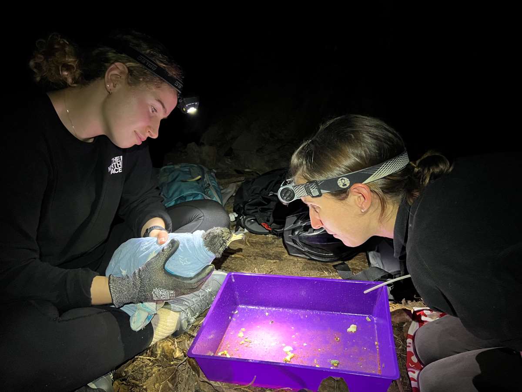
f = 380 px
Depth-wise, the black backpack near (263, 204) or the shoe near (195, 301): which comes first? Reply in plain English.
The shoe, I think.
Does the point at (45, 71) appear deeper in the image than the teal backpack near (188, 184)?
no
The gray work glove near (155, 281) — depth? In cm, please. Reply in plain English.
The camera is 69.5 centimetres from the gray work glove near (155, 281).
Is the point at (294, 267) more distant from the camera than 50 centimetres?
yes
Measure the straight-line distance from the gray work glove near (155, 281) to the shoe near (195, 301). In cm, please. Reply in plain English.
About 19.9 centimetres, straight-line.
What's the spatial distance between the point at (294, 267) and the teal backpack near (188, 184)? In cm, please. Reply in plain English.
Around 51.2 centimetres.
